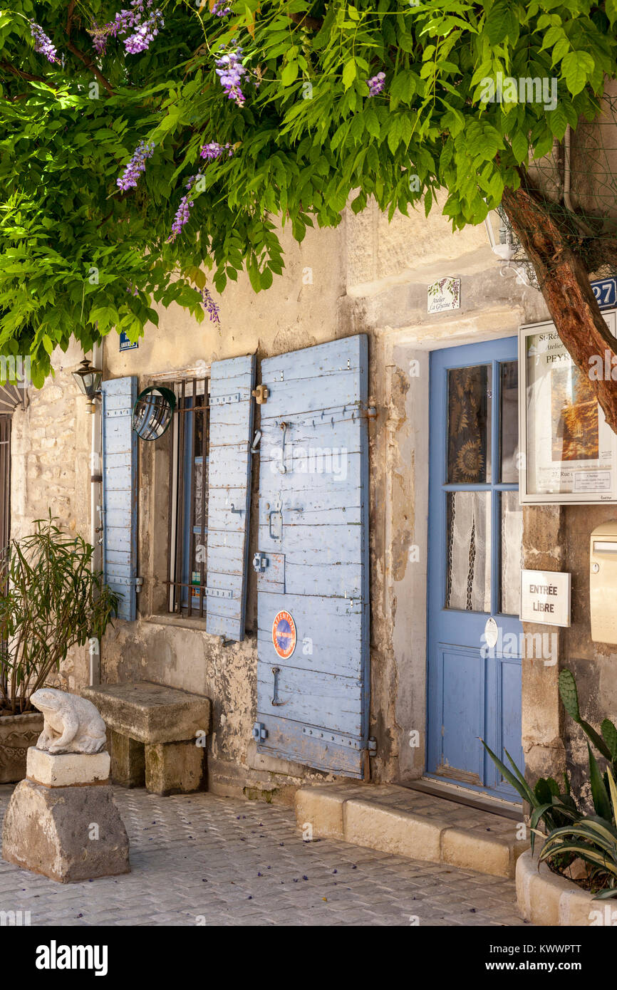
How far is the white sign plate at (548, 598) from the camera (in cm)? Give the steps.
Opposite edges: (545, 571), (545, 624)
Real size ≈ 23.0 cm
Size in the image = 624 - 571 = 53 px
Focal length ≈ 1000 px
Distance = focal length × real size / size in the image = 1000 × 23.0 / 53 = 434.0 cm
